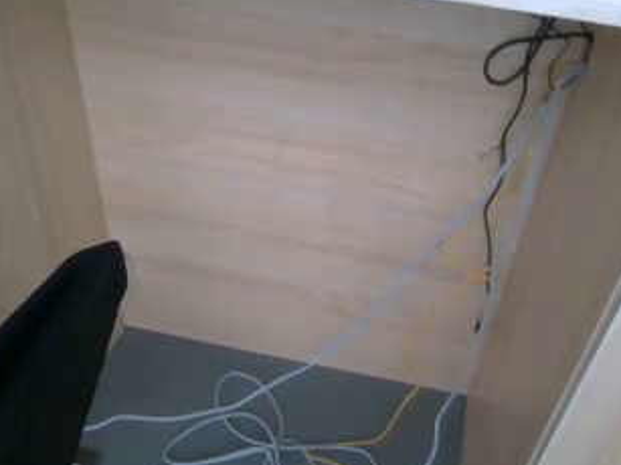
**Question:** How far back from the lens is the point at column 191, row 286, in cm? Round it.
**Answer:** 126 centimetres

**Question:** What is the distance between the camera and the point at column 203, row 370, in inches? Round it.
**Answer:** 51 inches

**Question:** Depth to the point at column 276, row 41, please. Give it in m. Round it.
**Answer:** 0.94 metres

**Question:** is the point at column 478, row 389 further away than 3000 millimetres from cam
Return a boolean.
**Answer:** False

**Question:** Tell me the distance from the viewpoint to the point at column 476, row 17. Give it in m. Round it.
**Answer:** 0.86 metres

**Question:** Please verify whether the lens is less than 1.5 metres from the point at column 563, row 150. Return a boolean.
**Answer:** True

